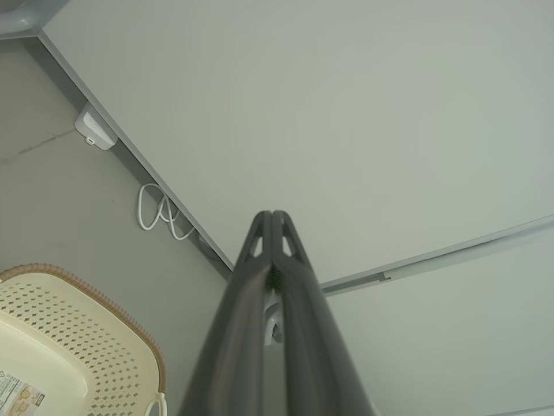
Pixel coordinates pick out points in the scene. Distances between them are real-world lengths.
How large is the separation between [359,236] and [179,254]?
52.4cm

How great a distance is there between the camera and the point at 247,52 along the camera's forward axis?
564 mm

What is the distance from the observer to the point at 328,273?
90.9 cm

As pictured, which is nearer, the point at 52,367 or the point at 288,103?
the point at 52,367

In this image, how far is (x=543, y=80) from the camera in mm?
545

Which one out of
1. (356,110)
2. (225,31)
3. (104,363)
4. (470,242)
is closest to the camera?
(104,363)

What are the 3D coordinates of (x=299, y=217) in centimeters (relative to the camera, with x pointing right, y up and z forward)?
(6.5, -2.5, 79.0)

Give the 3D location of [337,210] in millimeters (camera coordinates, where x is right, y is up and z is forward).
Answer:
(167, -4, 768)

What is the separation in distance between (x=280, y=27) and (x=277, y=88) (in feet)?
0.374

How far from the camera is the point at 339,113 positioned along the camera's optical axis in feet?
2.035

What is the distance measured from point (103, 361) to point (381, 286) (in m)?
0.782

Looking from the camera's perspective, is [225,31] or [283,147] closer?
[225,31]

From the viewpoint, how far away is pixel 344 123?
0.633m

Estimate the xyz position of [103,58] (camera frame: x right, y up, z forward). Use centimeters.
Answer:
(-37.3, 32.1, 58.7)

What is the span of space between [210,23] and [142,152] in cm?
34.8

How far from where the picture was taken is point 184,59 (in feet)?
1.902

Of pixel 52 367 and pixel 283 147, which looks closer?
pixel 52 367

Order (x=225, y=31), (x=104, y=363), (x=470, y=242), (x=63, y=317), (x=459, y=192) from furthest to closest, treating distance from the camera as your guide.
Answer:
(x=470, y=242) → (x=459, y=192) → (x=225, y=31) → (x=104, y=363) → (x=63, y=317)

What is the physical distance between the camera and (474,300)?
3.065 ft

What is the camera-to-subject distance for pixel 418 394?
1.333 metres

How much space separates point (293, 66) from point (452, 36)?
0.314 m

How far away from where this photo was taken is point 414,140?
25.28 inches

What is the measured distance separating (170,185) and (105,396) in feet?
1.564
